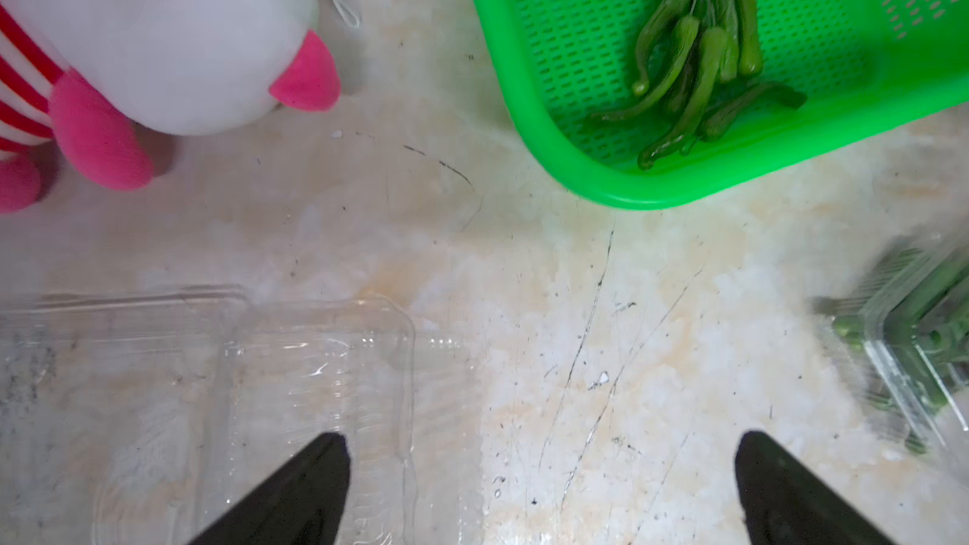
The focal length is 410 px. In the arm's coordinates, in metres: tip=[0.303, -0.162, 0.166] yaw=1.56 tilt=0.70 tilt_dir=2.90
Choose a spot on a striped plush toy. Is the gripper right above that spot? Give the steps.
Striped plush toy: at (153, 20)
Spot straight below the gripper: (489, 368)
Error right in the image ≈ -0.155 m
Error up in the image ≈ 0.147 m
Image right, in the arm's axes = (cos(yaw), sin(yaw)) = (cos(1.56), sin(1.56)) = (0.011, 1.000)
Image up, in the arm's axes = (-sin(yaw), cos(yaw)) = (-1.000, 0.011)
Move = error right × image right + error up × image up = -0.155 × (0.011, 1.000) + 0.147 × (-1.000, 0.011) = (-0.149, -0.153) m
New position = tip + move = (0.303, -0.162) + (-0.149, -0.153) = (0.154, -0.315) m
Length of the move = √((-0.149)² + (-0.153)²) = 0.214 m
Lined up (within 0.02 m)? 0.214 ≥ 0.02, so no
